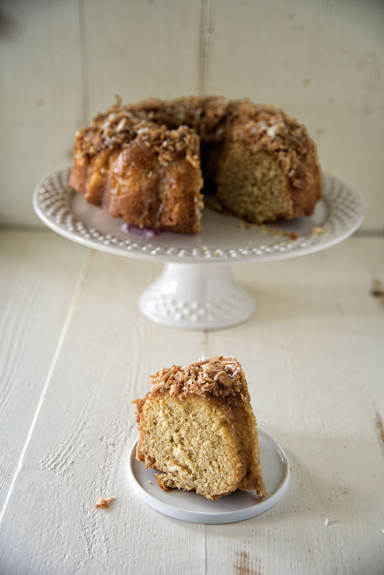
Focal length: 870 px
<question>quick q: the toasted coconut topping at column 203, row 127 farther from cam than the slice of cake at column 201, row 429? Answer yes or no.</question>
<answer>Yes</answer>
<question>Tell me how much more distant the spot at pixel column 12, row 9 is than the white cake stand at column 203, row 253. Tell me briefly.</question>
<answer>Around 153 mm, I think.</answer>
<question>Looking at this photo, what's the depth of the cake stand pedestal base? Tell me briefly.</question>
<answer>Approximately 842 mm.</answer>
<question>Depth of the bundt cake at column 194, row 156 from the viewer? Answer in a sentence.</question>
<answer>The camera is 757 mm from the bundt cake at column 194, row 156.</answer>
